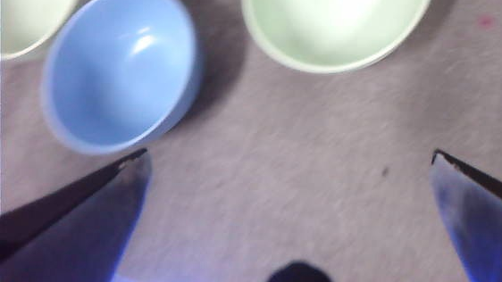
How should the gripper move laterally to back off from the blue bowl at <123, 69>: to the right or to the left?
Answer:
Right.
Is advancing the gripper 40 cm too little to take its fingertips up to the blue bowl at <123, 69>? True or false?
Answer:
False.
